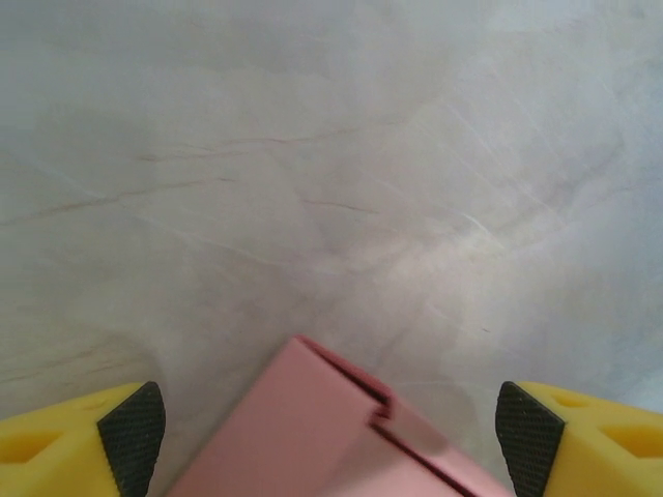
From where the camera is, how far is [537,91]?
14.5cm

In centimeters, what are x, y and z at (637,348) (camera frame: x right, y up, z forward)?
(17.9, -5.7, 23.1)

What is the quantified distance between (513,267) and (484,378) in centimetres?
4.6

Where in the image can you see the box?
(321, 435)

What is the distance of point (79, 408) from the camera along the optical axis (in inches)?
2.99

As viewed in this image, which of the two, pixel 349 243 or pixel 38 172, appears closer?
pixel 38 172

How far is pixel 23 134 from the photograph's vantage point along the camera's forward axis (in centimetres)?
7.5

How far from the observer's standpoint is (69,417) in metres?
0.07

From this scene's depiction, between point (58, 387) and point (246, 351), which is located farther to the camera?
point (246, 351)

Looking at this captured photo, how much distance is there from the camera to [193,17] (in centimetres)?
8.5

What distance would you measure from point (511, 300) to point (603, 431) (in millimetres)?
98

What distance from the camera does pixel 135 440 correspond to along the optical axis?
0.08m

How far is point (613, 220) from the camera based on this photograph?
19.0 cm

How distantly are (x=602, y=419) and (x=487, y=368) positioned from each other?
0.310ft

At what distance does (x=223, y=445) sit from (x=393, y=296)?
6.4 cm

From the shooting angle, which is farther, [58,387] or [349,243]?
[349,243]

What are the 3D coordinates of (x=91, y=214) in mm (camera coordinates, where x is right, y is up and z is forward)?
(-48, 7, 83)

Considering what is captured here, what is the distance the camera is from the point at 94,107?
0.262 ft
